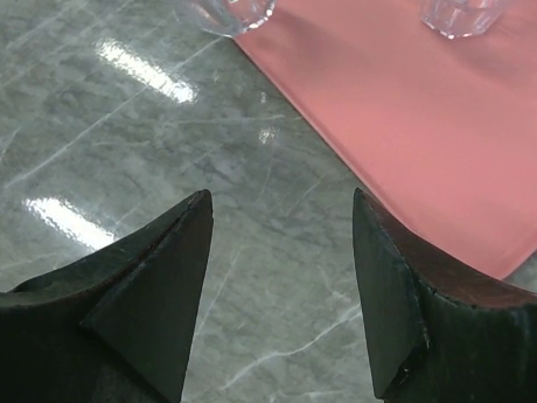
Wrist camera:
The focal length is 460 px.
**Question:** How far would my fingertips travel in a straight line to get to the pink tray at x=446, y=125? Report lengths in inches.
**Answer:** 9 inches

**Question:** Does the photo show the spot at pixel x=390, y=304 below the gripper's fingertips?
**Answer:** yes

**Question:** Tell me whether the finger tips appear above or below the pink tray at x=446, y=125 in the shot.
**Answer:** below

